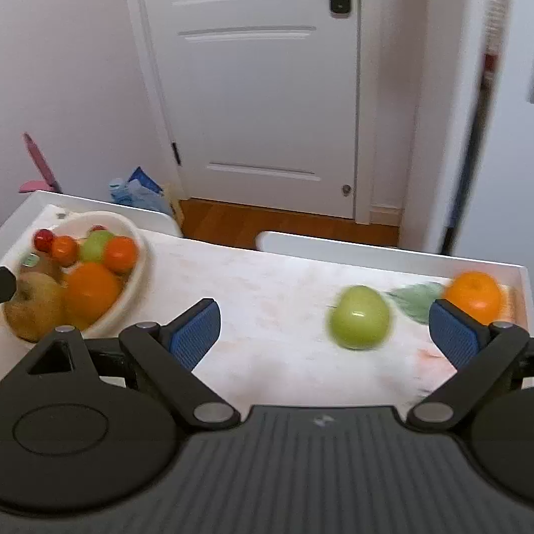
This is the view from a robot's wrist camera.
If the image were flipped so that up becomes down, which side of the green apple at pixel (360, 320) would the orange at pixel (474, 293) be on, left or right?
1) right 2) left
1
If the robot grabbed the green apple at pixel (360, 320) when it meant to grab the orange at pixel (474, 293), did it err to the right or left?
1) right 2) left
2
A vertical line starts at the photo's centre and slides sideways. To reach a side edge without ever crossing the red fruit at pixel (42, 238), which way should it slide, left or right?
1) left 2) right
2
